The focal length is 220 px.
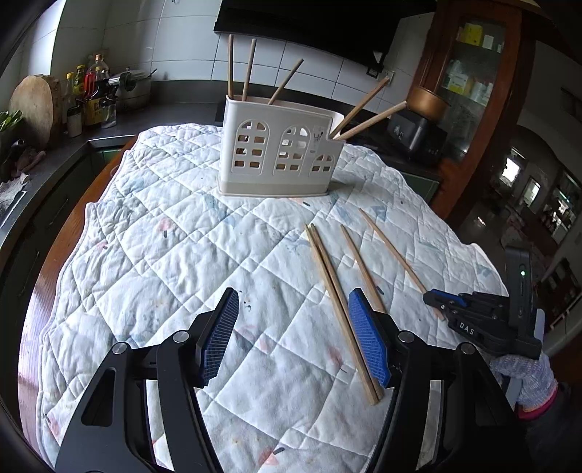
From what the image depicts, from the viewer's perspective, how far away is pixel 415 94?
0.84 m

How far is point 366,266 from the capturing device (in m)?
0.29

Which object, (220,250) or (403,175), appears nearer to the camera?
(220,250)

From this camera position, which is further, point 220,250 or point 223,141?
point 223,141

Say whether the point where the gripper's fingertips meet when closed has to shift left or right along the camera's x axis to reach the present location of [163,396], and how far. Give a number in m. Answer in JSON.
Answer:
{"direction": "left", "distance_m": 0.037}

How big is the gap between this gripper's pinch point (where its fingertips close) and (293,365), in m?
0.09

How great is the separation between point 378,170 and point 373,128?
0.83m

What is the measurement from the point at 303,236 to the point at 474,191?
3.964 ft

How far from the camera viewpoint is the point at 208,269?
0.740ft

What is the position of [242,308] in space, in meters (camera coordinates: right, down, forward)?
(-0.048, 0.070, 0.202)

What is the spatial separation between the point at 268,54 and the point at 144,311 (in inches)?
46.56

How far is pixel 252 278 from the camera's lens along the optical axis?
0.23m

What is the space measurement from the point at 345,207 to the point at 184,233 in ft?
0.89

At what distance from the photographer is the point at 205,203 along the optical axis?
0.996 feet

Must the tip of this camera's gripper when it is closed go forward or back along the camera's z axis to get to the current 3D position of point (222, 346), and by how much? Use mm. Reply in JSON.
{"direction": "back", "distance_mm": 47}

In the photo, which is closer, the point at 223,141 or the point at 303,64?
the point at 223,141

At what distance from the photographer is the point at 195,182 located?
339mm

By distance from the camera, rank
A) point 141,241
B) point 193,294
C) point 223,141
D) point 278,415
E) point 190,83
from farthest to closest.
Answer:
point 190,83 > point 223,141 > point 141,241 > point 193,294 > point 278,415

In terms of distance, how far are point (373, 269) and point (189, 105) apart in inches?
40.92

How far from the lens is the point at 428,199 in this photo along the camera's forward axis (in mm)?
1066

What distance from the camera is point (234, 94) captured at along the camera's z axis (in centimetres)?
93.7

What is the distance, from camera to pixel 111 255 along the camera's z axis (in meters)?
0.20

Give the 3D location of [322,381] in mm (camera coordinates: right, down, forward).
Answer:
(25, 128, 165)

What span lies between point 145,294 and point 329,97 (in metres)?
1.28

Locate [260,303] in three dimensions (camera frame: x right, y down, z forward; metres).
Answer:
(-0.032, 0.067, 0.211)

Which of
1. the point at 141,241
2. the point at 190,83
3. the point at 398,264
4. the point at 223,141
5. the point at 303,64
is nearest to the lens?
the point at 141,241

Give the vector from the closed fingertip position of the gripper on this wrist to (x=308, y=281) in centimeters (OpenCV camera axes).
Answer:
(1.7, 1.6, 11.6)
